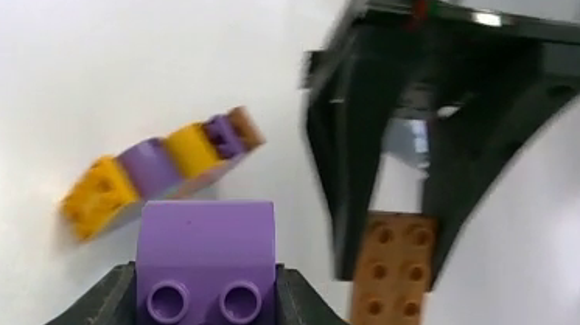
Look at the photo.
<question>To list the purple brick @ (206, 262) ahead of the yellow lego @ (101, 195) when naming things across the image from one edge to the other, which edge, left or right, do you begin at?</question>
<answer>Right.</answer>
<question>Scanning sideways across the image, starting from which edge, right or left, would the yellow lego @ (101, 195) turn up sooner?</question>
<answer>Left.</answer>
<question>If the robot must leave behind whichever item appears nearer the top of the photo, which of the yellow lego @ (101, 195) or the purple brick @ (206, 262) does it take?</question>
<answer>The purple brick.</answer>
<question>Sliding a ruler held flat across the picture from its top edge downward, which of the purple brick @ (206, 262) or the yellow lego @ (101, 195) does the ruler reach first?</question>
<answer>The yellow lego.</answer>
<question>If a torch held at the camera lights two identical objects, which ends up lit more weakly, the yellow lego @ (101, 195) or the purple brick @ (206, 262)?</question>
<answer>The yellow lego.</answer>
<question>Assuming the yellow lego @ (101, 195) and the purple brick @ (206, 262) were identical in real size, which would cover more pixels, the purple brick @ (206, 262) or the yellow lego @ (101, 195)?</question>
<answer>The purple brick.</answer>
